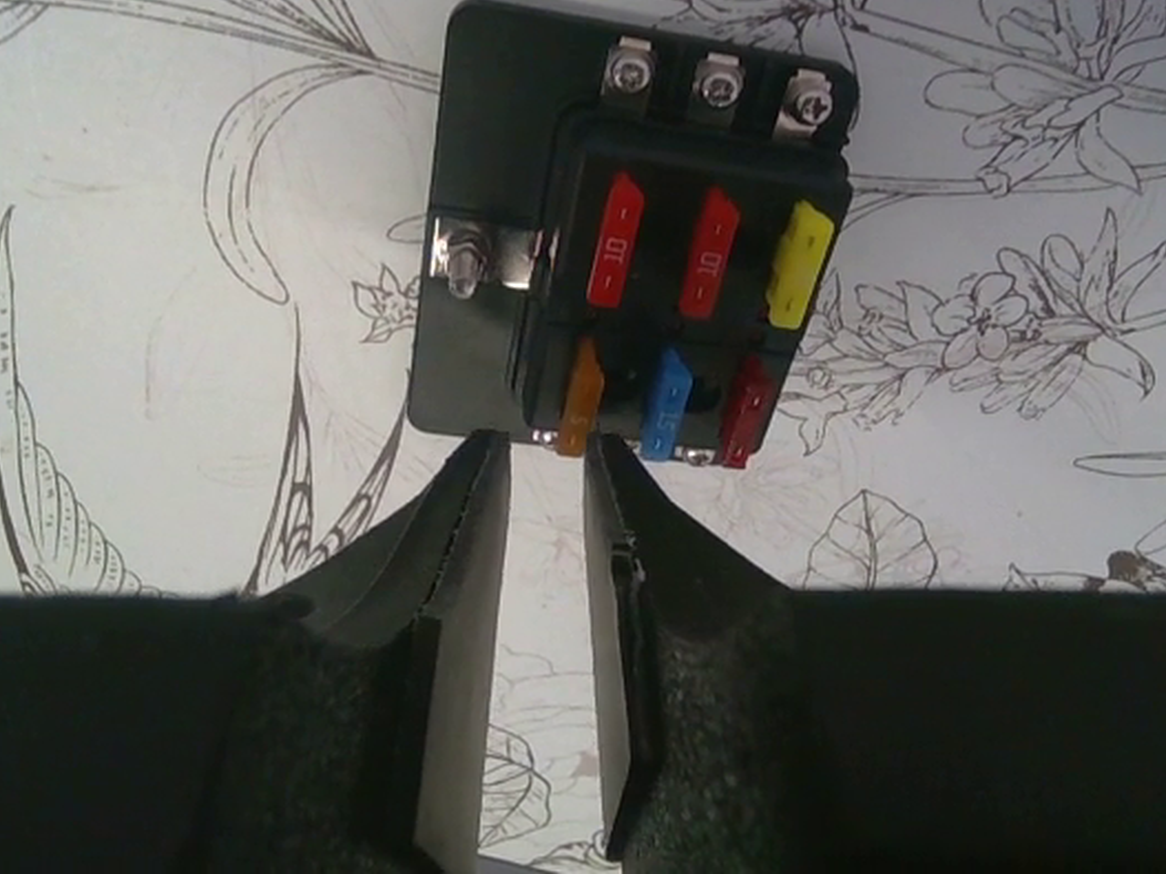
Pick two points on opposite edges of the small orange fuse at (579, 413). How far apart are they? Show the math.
Real size ≈ 2.1 cm
Edges: (569, 456), (595, 346)
Apparent size = √((595 - 569)² + (456 - 346)²) = 113 px
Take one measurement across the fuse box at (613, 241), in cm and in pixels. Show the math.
Real size ≈ 6.9 cm
Edges: (427, 210), (819, 277)
Apparent size = √((819 - 427)² + (277 - 210)²) = 398 px
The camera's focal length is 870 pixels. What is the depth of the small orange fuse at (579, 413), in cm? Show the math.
Depth = focal length × real size / apparent size = 870 × 2.1 / 113 = 16.2 cm
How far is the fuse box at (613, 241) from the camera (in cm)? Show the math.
Depth = focal length × real size / apparent size = 870 × 6.9 / 398 = 15.1 cm
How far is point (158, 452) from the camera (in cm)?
18.6
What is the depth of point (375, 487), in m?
0.194
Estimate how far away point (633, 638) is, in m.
0.075
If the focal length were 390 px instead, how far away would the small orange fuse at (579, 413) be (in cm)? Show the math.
Depth = focal length × real size / apparent size = 390 × 2.1 / 113 = 7.2 cm
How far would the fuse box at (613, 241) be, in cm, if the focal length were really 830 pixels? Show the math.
Depth = focal length × real size / apparent size = 830 × 6.9 / 398 = 14.4 cm
